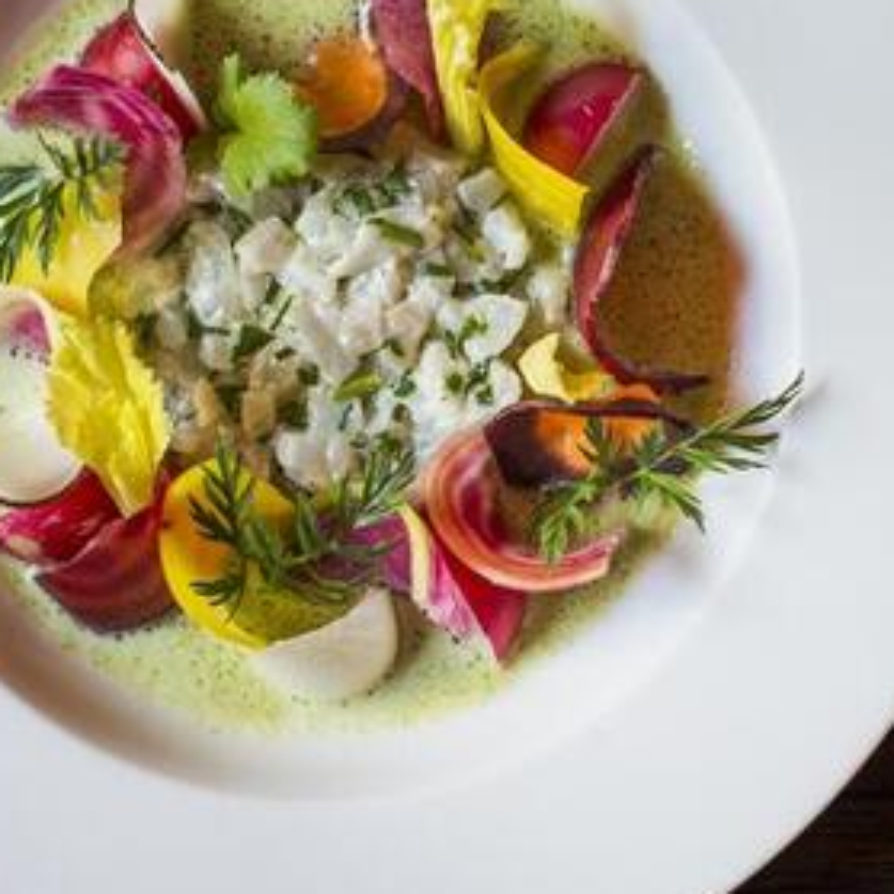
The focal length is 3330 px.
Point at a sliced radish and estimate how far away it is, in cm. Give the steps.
Position in the image: (604, 270)
Edge pixels: (623, 379), (632, 155)
Size in the image = sqrt((632 - 623)^2 + (379 - 155)^2) = 224 px
Actual size ≈ 3.8 cm
Depth = focal length * actual size / size in the image = 3330 * 3.8 / 224 = 56.5 cm
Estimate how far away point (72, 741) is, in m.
0.556
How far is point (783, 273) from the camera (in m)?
0.570
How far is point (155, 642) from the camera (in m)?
0.571
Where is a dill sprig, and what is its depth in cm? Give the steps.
Position in the image: (658, 469)
Edge pixels: (533, 523), (805, 382)
Size in the image = sqrt((805 - 533)^2 + (523 - 382)^2) = 306 px
Actual size ≈ 5.1 cm
Depth = focal length * actual size / size in the image = 3330 * 5.1 / 306 = 55.5 cm
